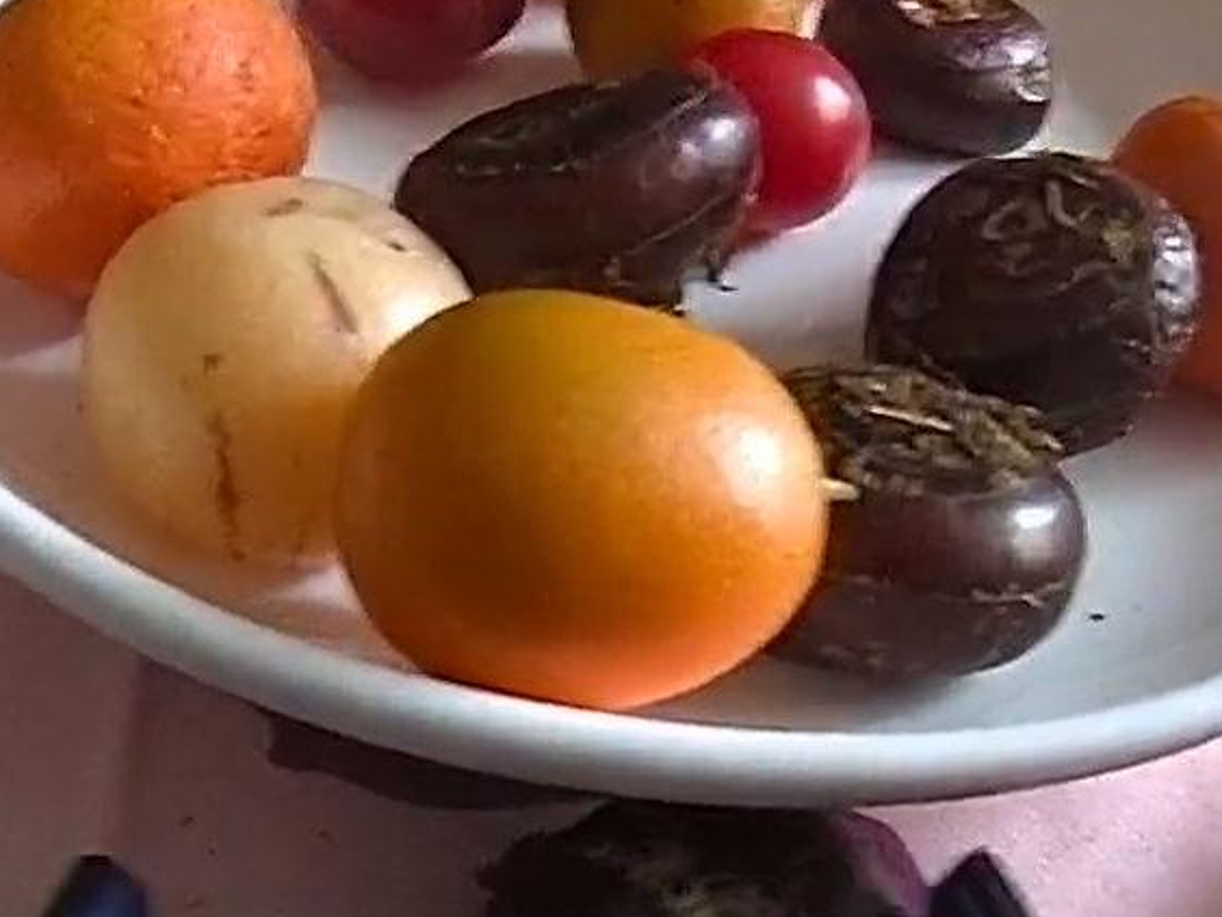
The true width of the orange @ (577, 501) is 3.9 centimeters.
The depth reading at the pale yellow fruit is 11.8 centimeters.
